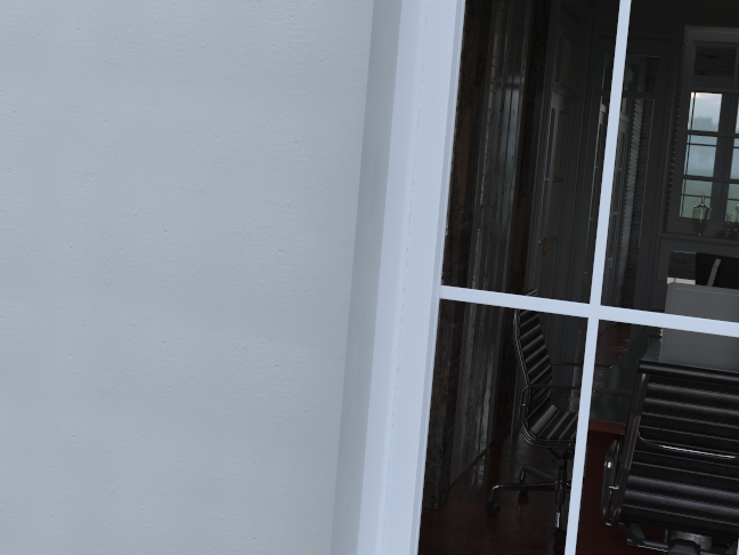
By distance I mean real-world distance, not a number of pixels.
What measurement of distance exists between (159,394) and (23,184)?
1.73 ft

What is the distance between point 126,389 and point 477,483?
3266 mm

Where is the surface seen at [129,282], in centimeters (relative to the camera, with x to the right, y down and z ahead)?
(-48, 1, 209)

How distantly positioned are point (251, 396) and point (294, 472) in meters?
0.17

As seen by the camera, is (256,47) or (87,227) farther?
(87,227)

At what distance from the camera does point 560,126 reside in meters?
6.71

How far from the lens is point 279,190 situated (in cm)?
195

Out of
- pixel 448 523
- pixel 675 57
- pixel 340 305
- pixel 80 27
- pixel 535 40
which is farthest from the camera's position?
pixel 675 57

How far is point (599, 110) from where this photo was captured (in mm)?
7064

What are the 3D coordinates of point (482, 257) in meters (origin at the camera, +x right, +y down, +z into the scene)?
(0.58, -0.10, 5.11)

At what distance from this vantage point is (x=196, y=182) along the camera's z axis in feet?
6.61

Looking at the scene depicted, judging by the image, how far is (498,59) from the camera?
4948 millimetres

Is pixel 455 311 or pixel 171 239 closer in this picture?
pixel 171 239

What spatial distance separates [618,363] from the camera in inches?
183

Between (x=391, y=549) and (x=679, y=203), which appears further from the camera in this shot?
(x=679, y=203)

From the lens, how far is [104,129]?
2080mm

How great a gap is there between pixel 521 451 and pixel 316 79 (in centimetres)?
415

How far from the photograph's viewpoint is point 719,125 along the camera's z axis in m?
7.11

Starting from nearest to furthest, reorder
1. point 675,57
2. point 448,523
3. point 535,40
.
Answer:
point 448,523, point 535,40, point 675,57

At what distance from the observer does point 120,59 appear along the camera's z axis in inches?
80.7

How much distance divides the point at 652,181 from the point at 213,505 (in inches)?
218

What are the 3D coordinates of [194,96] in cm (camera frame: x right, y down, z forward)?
(-34, -36, 200)

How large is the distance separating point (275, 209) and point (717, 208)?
5.89 metres
